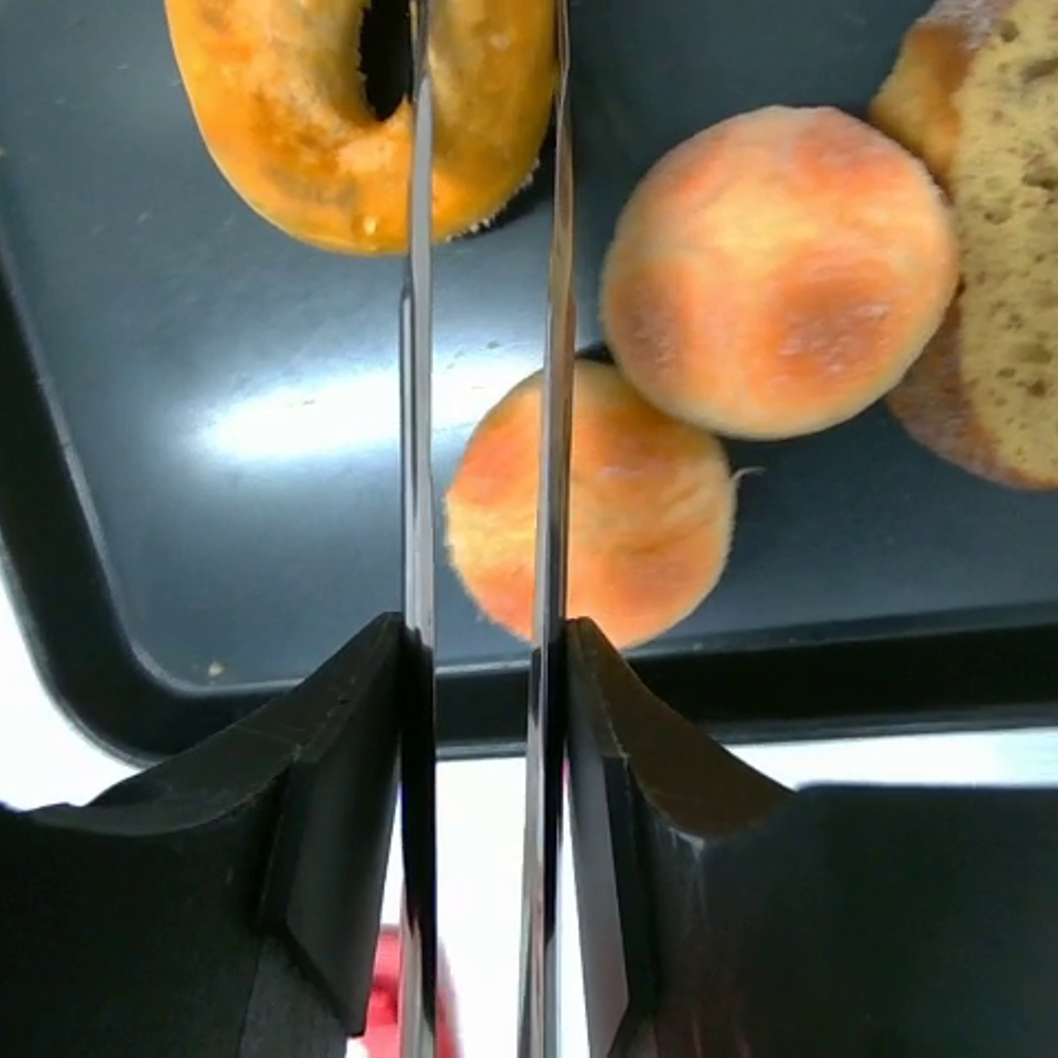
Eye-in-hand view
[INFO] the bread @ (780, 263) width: 6.3 centimetres.
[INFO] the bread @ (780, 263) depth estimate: 15.6 centimetres.
